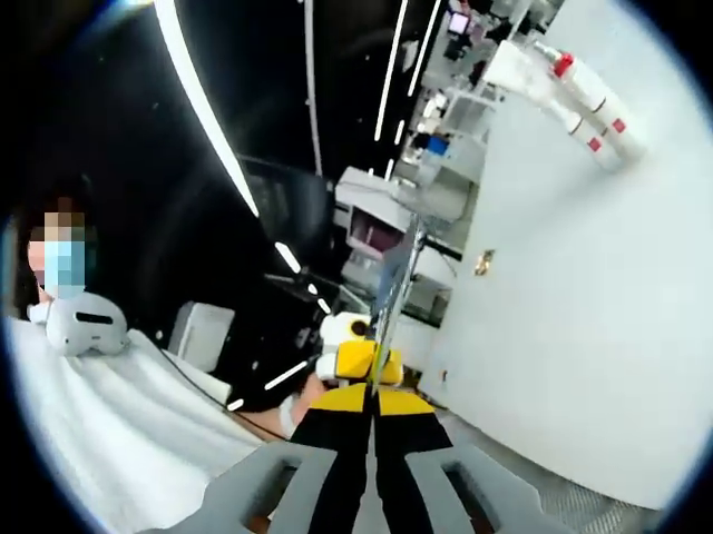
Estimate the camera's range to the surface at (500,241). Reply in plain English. 43.3 centimeters, roughly.
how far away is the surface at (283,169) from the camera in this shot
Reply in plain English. Its depth is about 60.5 centimeters.
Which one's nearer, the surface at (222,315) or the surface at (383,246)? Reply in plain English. The surface at (383,246) is nearer.
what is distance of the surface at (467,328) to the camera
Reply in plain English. That's 43.3 centimeters.
